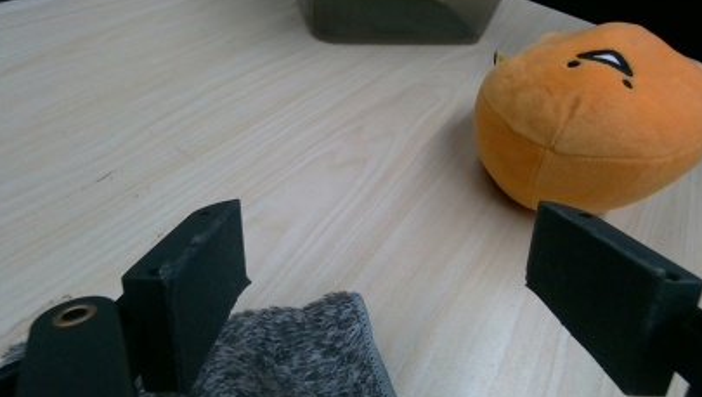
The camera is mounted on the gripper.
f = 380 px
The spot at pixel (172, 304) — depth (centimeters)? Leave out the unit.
6.4
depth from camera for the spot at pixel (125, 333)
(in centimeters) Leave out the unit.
6.2
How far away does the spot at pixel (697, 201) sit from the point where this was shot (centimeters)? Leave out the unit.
28.3
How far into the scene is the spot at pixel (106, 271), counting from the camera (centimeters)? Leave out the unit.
18.7
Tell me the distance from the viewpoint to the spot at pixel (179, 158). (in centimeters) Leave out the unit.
24.4
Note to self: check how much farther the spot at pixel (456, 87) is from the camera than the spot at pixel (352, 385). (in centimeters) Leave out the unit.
19.5
